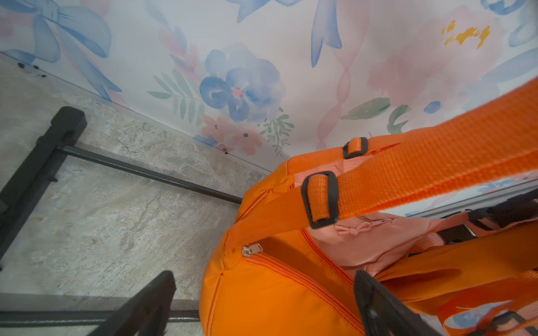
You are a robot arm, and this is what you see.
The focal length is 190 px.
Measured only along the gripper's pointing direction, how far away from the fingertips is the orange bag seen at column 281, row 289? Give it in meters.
Looks like 0.069 m.
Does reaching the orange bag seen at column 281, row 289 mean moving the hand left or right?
Easy: right.
